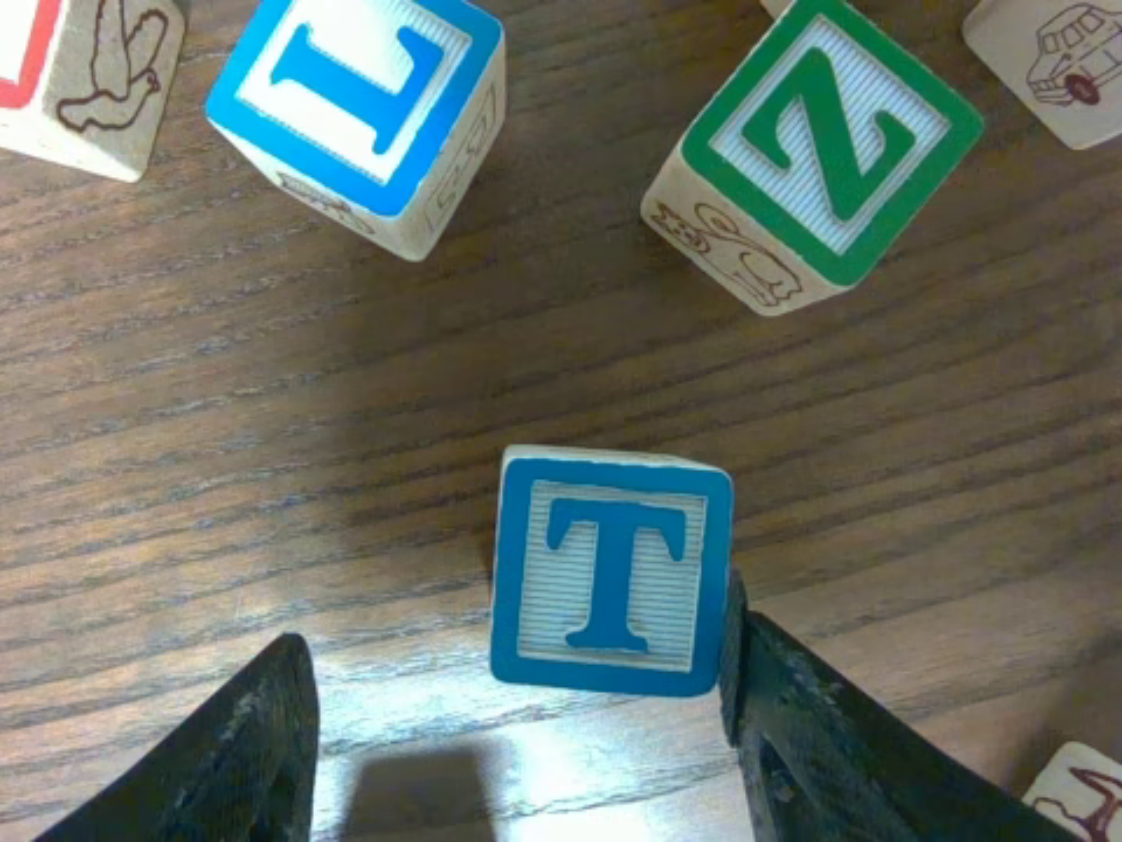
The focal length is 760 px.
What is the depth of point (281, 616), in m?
0.128
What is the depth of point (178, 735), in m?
0.069
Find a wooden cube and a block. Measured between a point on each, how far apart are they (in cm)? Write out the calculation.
Wooden cube: at (1106, 61), depth ≈ 11.0 cm
Block: at (830, 136), depth ≈ 9.7 cm
Offset across the image ≈ 4.9 cm
Depth offset = 11.0 - 9.7 = 1.3 cm
Straight-line distance = √(offset across the image² + depth offset²) = √(4.9² + 1.3²) = 5.1 cm
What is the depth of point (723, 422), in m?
0.128
